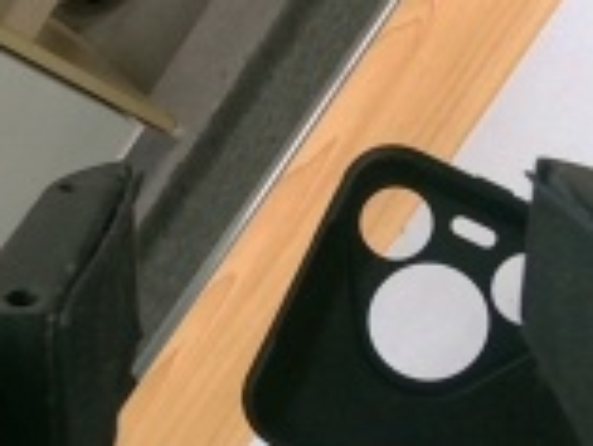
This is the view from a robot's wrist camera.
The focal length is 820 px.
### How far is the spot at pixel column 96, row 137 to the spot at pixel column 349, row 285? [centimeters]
127.0

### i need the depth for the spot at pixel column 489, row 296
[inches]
8.0

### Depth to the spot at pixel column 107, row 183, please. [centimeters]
9.9

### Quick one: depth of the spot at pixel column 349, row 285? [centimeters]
19.9

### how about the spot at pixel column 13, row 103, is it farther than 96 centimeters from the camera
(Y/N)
Y

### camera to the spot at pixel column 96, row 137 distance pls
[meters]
1.405

